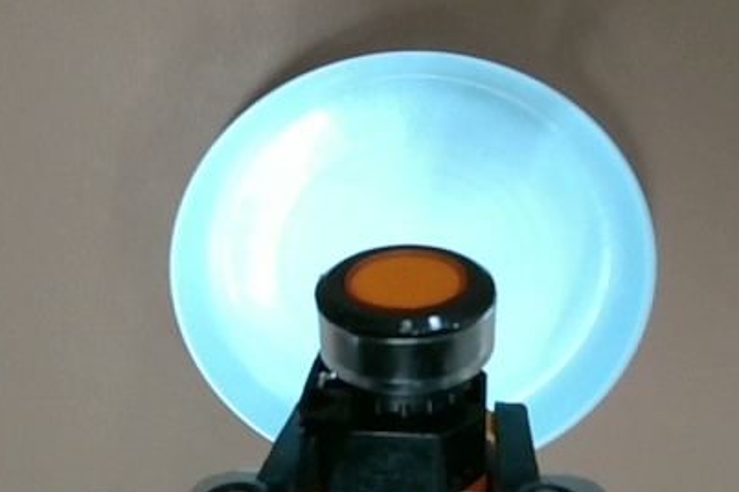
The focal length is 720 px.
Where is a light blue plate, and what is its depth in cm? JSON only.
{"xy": [436, 149], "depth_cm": 26.8}
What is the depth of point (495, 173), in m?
0.27
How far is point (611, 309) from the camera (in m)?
0.29
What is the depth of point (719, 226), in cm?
29.4
